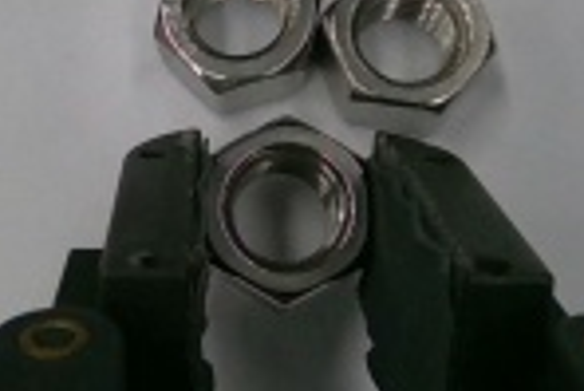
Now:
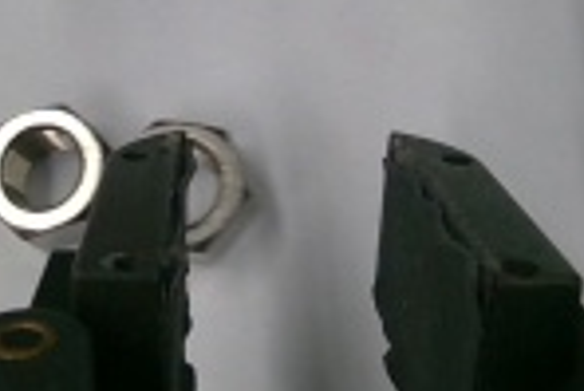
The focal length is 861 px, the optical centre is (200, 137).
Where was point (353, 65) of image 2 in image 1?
out of view
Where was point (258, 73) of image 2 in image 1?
out of view
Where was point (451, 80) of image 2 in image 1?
out of view
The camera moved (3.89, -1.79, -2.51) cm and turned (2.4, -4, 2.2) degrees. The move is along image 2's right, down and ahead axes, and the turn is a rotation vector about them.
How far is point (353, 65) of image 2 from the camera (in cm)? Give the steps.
Match in image 1: out of view, so can't triangulate
Depth ~ 15.2 cm
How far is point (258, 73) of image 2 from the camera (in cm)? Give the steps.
Match in image 1: out of view, so can't triangulate
Depth ~ 15.4 cm
